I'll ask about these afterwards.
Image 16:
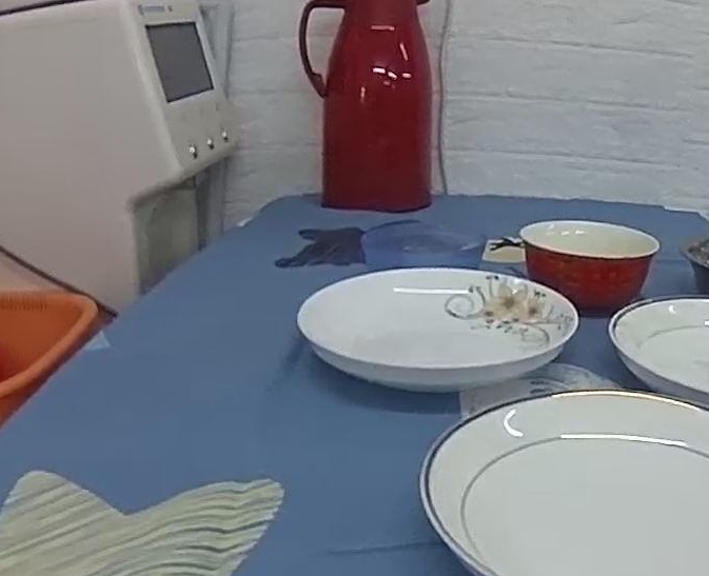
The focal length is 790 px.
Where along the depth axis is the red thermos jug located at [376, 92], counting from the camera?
92.2 cm
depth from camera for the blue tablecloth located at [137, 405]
46.4 cm
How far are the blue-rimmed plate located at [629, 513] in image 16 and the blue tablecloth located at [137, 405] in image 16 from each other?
29.4 cm
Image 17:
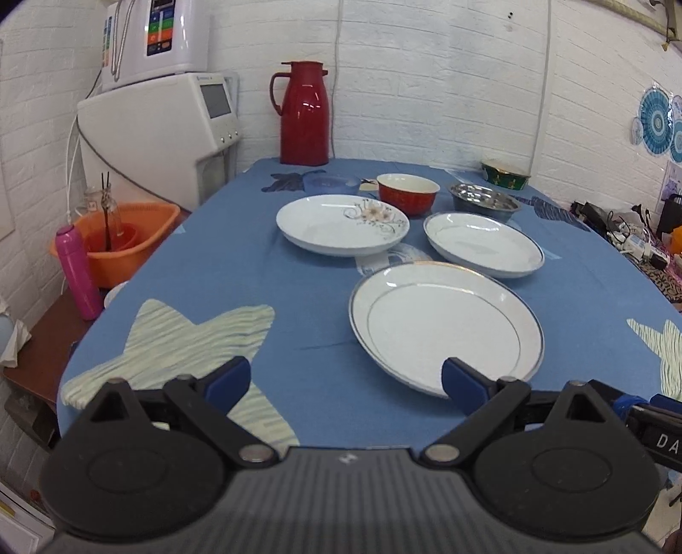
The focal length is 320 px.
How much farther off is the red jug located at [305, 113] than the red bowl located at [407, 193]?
26.5 cm
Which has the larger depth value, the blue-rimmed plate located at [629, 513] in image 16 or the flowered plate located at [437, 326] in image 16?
the flowered plate
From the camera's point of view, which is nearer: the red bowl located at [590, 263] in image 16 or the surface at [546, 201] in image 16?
the red bowl located at [590, 263] in image 16
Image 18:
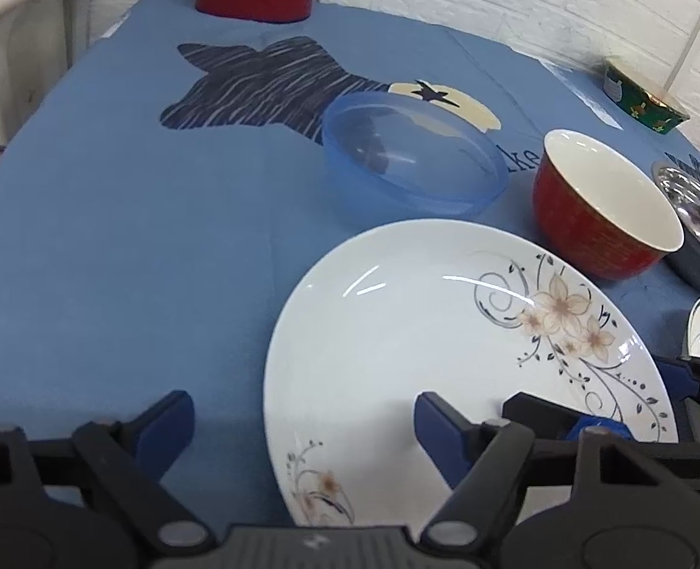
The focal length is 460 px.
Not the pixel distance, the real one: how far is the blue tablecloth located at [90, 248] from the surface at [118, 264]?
1.8 cm
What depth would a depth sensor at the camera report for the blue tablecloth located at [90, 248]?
19.1 cm
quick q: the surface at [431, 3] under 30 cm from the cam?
no
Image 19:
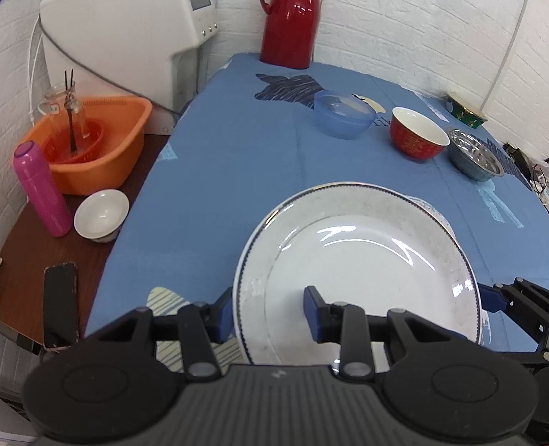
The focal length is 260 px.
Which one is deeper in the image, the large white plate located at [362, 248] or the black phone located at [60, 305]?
the black phone
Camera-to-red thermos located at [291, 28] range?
52.1 cm
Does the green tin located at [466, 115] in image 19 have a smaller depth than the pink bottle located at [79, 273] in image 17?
no
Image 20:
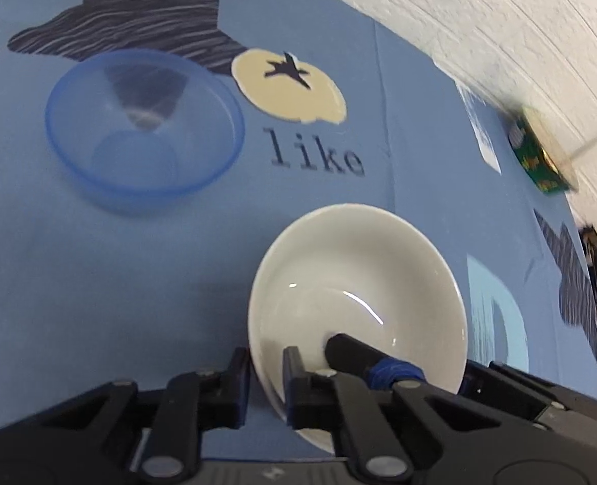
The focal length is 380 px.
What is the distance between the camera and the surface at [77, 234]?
16.9 cm
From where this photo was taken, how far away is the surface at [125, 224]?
18.4 cm
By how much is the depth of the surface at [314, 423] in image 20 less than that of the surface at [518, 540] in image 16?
21.2 cm
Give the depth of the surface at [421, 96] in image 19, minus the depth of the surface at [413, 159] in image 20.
33.8 cm
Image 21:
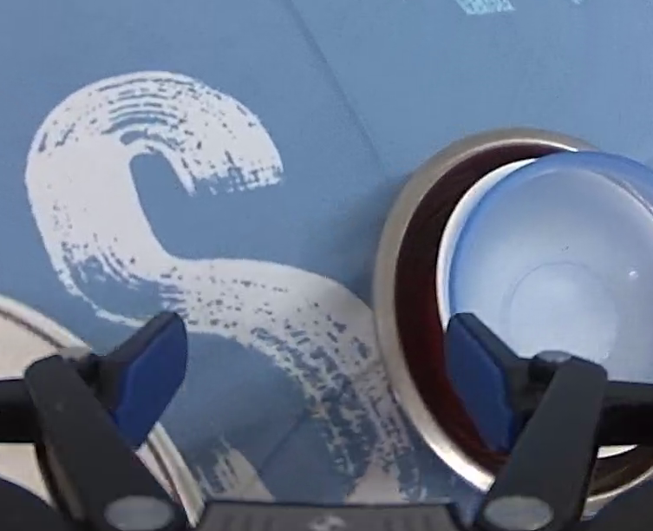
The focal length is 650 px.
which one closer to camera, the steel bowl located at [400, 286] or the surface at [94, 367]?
the surface at [94, 367]
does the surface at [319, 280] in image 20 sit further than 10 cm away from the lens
yes
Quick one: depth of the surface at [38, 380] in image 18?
14.5 cm
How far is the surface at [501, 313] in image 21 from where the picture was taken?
23.1 cm
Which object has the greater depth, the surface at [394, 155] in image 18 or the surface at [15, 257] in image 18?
the surface at [394, 155] in image 18
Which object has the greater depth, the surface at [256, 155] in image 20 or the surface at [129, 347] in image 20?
the surface at [256, 155] in image 20
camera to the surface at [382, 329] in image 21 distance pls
20.1 cm
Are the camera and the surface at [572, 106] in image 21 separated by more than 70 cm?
no
